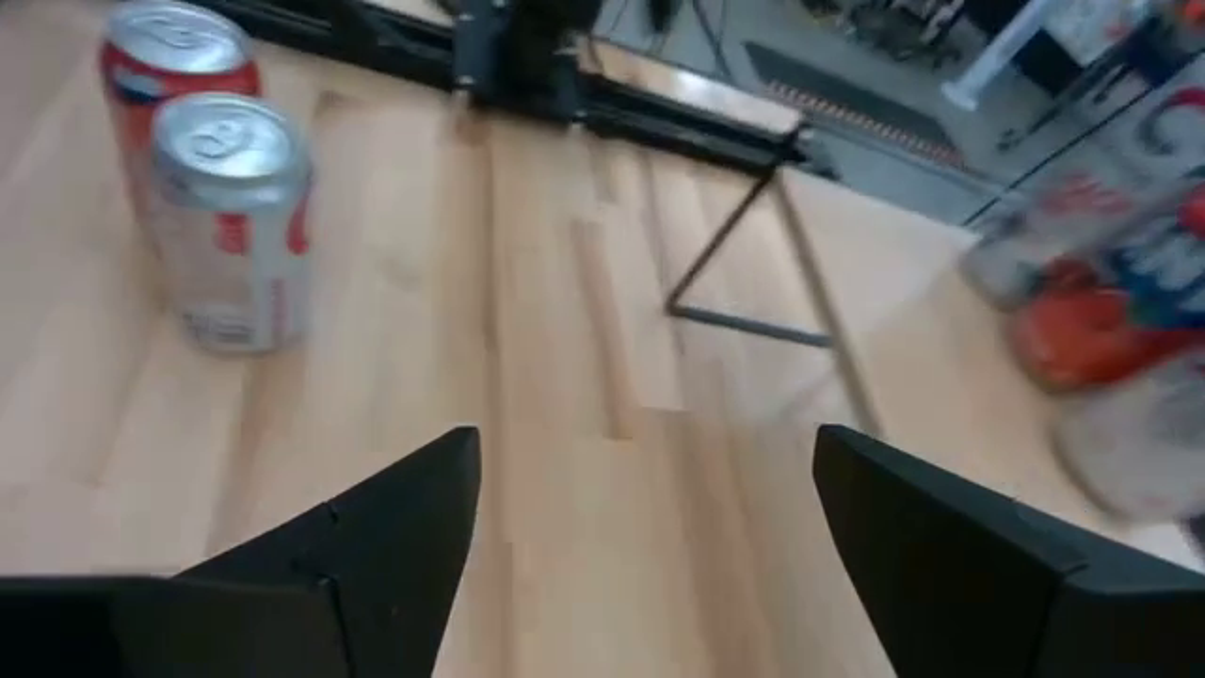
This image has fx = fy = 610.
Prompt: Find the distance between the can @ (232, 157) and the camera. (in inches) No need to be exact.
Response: 10

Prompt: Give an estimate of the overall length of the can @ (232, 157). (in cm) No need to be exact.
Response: 13

